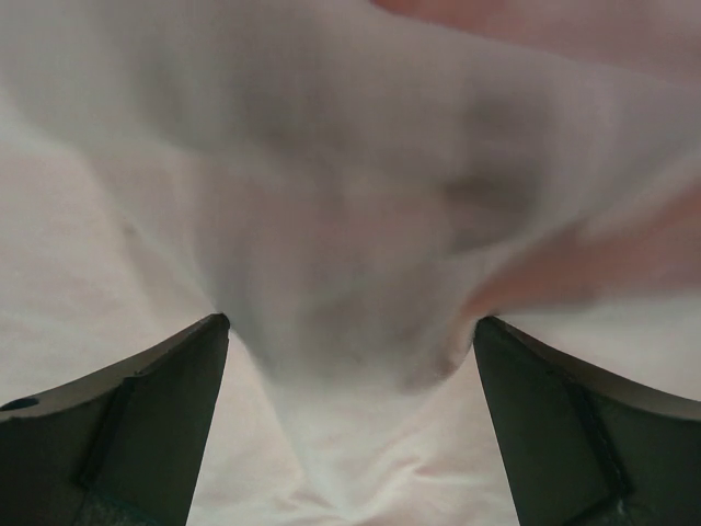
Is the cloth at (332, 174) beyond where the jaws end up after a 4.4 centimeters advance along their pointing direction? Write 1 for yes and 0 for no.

0

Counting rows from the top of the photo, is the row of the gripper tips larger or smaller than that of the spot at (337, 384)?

smaller

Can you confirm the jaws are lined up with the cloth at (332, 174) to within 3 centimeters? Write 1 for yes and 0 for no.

0

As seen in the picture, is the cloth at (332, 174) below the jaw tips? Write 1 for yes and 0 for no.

0

